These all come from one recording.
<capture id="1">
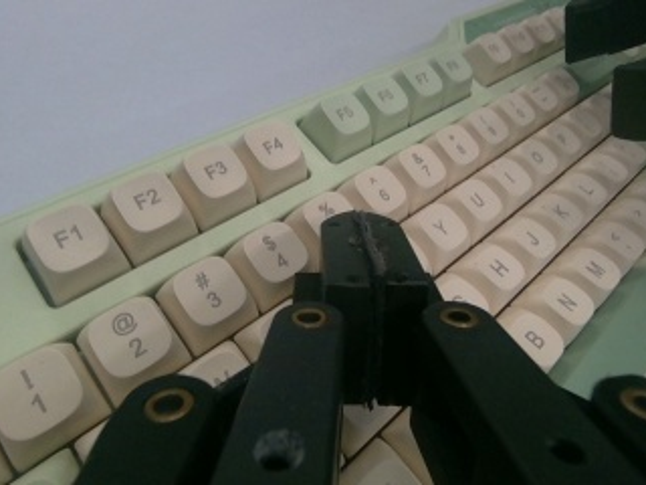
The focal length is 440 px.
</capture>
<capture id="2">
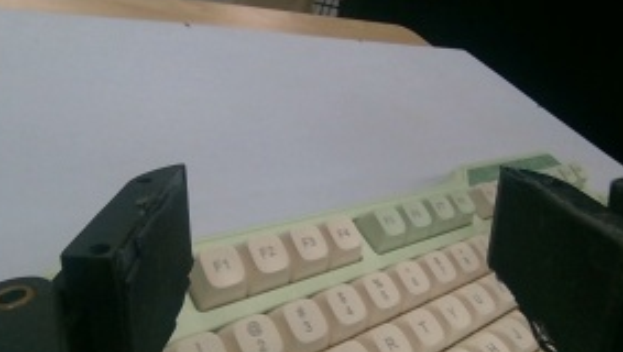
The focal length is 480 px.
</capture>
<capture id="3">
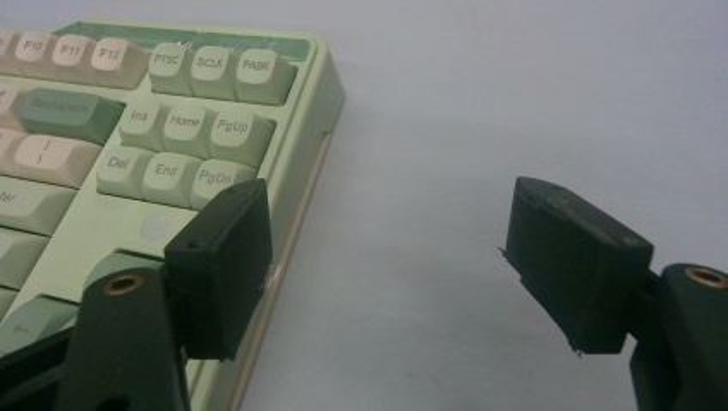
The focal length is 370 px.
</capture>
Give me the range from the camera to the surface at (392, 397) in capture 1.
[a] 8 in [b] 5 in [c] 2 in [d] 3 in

d

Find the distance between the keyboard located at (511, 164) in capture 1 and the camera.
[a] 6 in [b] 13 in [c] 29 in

a

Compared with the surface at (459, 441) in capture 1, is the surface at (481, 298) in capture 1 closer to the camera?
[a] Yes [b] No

b

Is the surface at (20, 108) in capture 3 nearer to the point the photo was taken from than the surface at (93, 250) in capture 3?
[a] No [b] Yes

a

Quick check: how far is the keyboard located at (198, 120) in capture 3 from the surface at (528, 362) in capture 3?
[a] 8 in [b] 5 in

b

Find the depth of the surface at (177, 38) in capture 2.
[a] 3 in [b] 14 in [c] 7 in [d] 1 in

b

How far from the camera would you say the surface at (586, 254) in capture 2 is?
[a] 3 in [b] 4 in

a

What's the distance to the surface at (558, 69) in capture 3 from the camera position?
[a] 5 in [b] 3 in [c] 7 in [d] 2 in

c

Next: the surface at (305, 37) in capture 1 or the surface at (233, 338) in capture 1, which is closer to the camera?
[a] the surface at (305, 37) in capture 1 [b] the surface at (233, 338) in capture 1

b

